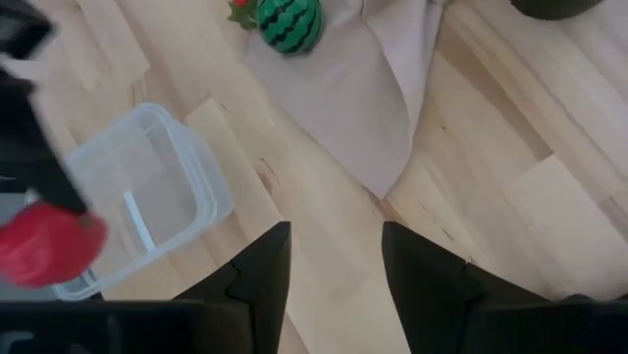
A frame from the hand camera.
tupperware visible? Yes
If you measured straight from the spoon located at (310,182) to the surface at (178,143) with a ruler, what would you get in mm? Spoon not visible
